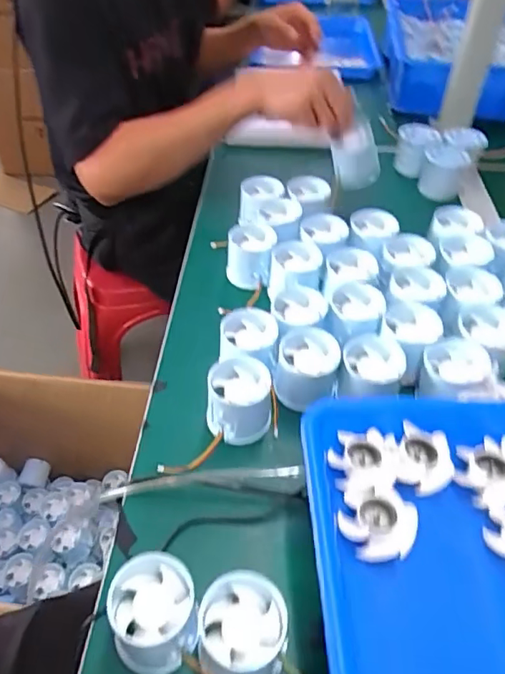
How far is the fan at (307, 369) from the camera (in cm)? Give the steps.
Opposite edges: (303, 327), (303, 412)
Real span ≈ 7.5 cm
Span in pixels = 412 − 327 = 85 px
Focal length ≈ 550 px
Depth = focal length × real span / span in pixels = 550 × 7.5 / 85 = 48.5 cm
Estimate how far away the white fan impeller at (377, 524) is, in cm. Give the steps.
Opposite edges: (336, 523), (418, 523)
Real span ≈ 5.0 cm
Span in pixels = 418 − 336 = 82 px
Depth = focal length × real span / span in pixels = 550 × 5.0 / 82 = 33.5 cm
